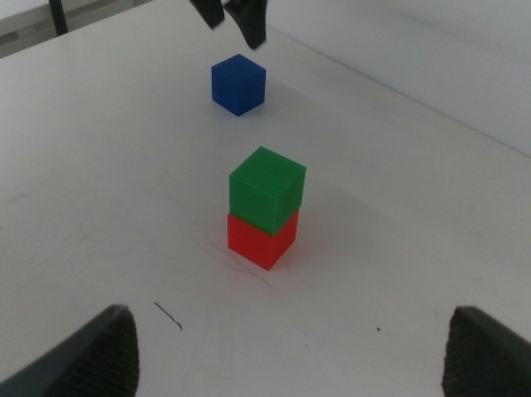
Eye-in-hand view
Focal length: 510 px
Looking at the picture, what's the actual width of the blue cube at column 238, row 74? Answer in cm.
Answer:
7.0 centimetres
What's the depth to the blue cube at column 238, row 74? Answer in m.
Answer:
0.675 metres
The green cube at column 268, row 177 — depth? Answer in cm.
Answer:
45.2 centimetres
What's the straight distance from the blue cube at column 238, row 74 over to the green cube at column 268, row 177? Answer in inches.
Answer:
10.6 inches
